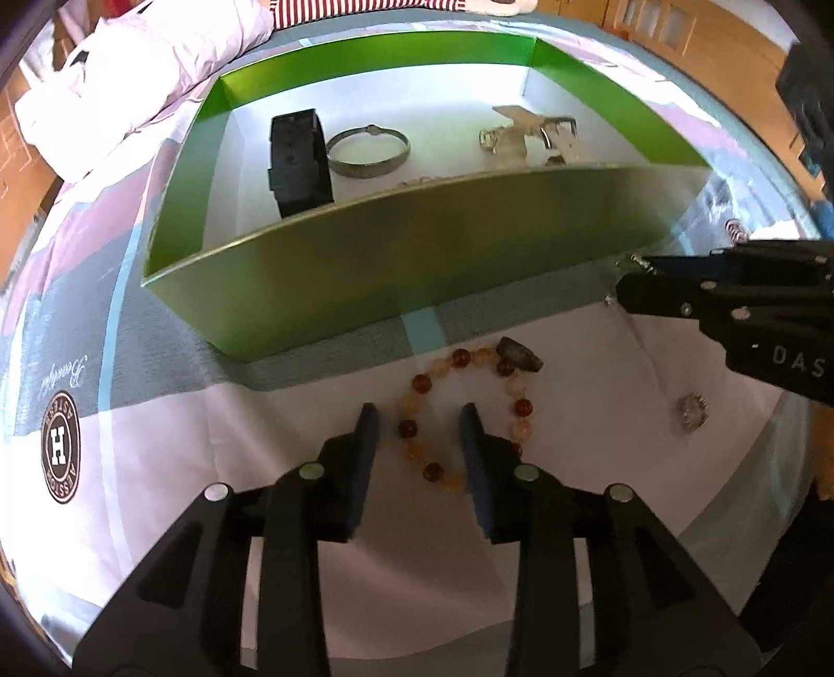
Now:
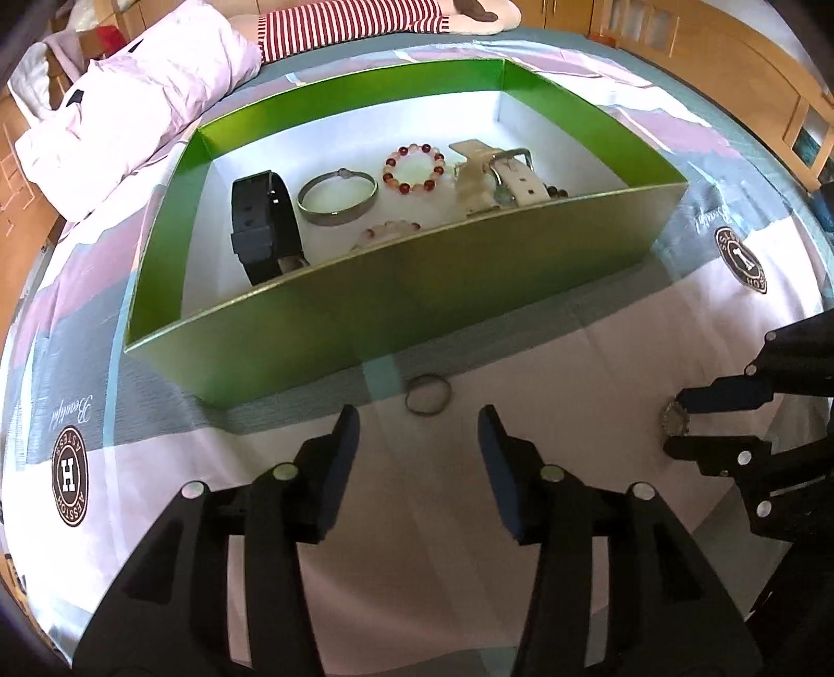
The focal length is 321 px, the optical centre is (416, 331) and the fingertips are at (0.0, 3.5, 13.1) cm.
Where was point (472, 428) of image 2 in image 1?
[513, 389]
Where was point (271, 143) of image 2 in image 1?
[292, 98]
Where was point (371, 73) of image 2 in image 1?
[391, 36]
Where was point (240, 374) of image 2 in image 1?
[265, 322]
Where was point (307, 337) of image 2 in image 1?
[341, 282]
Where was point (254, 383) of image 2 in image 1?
[279, 332]
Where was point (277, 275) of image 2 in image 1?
[315, 207]
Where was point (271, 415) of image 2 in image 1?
[299, 369]
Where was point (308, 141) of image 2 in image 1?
[330, 98]
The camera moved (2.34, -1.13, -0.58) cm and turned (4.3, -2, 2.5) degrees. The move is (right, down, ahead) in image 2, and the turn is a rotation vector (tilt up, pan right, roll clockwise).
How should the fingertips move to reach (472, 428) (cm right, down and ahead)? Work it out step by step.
In image 1: (513, 389)
Lens distortion: small
Corrected for the turn = (513, 389) rotated by (-4.3, 2, -2.5) degrees = (530, 410)
Disparity in x = 530 - 472 = 58 px
Pixels from centre = 530 - 416 = 114 px
Depth = (focal length * move right - pixels from centre * move ahead) / disparity = (321 * 2.34 - 114 * (-0.58)) / 58 = (751.14 - (-66.12)) / 58 = 817.26 / 58 = 14.1 cm
Right of the camera ~ 2.5 cm
Down from the camera ~ 4.5 cm
From the fingertips = (right, down, depth) - fingertips = (2.5, 4.5, 14.1) - (0.0, 3.5, 13.1) = (2.5, 1.0, 1.0) cm
Would the fingertips close on that exact spot? maybe
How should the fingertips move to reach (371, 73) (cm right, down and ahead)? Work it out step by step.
In image 1: (391, 36)
Lens distortion: too large to triangulate
Depth ~ 18.7 cm
Right of the camera ~ -3.5 cm
Down from the camera ~ -20.0 cm
From the fingertips = (right, down, depth) - fingertips = (-3.5, -20.0, 18.7) - (0.0, 3.5, 13.1) = (-3.5, -23.5, 5.6) cm
Would the fingertips close on that exact spot? no
